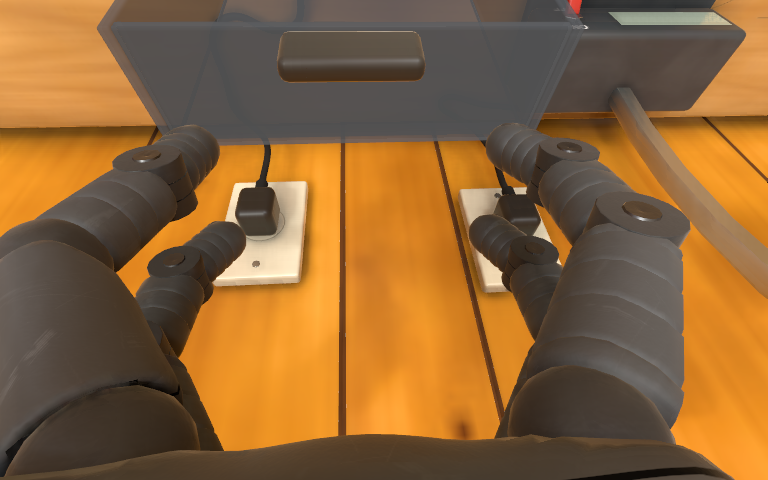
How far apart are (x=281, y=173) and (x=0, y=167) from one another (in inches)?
10.63

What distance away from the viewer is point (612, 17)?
28.8 cm

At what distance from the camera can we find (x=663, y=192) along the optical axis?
0.356 m

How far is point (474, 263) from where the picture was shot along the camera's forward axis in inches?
11.77

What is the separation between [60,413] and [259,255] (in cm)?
24.9

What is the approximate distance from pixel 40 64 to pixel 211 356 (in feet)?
0.999

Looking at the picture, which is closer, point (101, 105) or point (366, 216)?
point (366, 216)

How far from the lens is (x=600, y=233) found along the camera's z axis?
7.2cm

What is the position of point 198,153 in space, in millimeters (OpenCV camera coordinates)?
(-55, -26, 108)

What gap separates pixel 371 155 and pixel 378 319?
0.601 ft

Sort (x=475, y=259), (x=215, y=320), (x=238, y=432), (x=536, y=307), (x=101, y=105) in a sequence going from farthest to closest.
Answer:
(x=101, y=105)
(x=475, y=259)
(x=215, y=320)
(x=238, y=432)
(x=536, y=307)

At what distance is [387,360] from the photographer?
0.816 feet

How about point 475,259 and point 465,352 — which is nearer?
point 465,352

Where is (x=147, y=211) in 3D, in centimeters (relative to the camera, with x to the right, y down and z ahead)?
(-5.6, -0.7, 8.6)

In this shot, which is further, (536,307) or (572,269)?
(536,307)

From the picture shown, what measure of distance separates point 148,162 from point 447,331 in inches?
8.56

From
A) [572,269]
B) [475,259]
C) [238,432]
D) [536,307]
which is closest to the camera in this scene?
[572,269]

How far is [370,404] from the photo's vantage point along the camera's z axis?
23.1cm

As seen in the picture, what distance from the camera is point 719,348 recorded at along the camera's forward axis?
0.260m

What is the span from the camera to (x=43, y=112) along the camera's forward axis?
35.4cm

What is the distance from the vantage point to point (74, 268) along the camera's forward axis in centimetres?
6.1

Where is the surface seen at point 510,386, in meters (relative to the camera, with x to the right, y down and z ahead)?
(0.083, 0.097, 0.240)

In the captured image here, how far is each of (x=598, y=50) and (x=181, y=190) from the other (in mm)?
314
